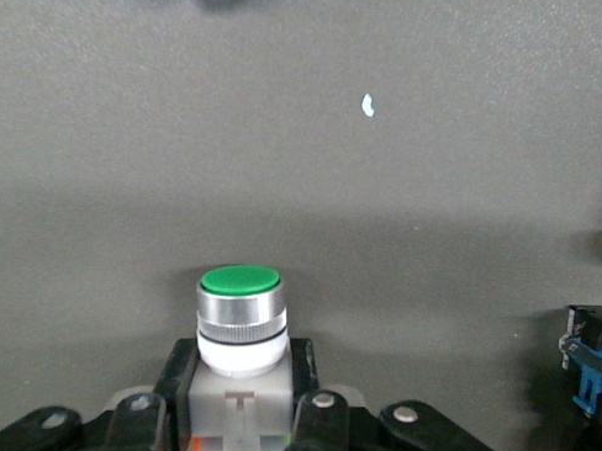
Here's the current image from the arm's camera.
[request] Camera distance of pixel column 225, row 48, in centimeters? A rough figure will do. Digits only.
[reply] 15
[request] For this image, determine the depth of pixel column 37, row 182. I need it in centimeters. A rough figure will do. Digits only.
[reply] 15
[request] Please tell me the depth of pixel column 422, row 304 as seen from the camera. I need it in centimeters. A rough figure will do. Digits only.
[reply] 18
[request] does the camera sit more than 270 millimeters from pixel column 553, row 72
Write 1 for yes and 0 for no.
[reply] 0
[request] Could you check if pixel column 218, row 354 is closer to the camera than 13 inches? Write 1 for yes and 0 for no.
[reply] 1
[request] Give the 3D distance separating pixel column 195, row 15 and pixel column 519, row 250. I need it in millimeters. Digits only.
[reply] 136
